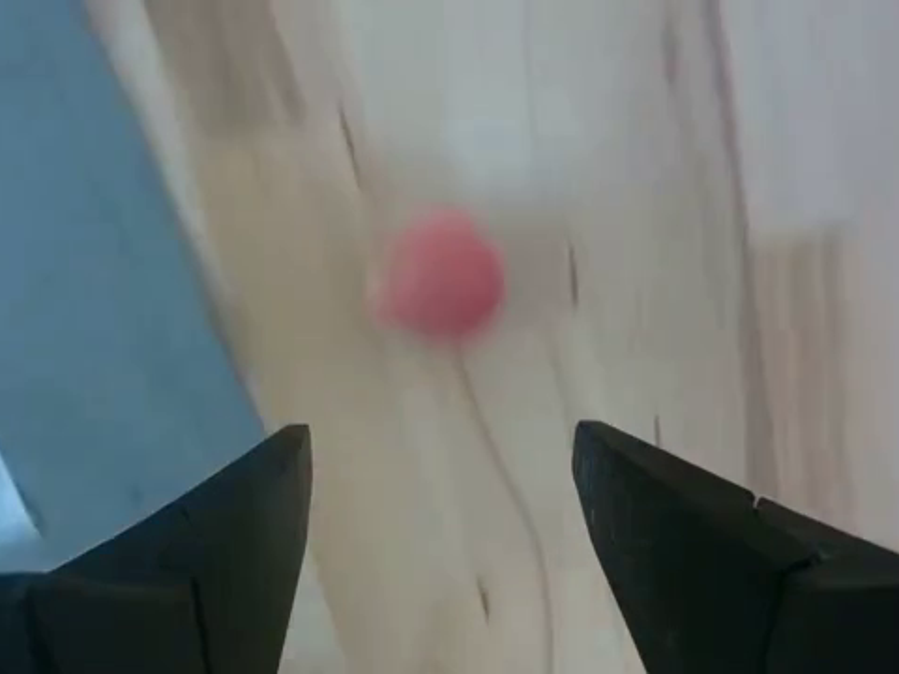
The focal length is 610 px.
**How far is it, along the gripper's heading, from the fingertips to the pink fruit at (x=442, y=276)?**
Approximately 5.6 centimetres.

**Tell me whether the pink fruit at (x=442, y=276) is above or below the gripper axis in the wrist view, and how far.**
Up by 1.7 centimetres.

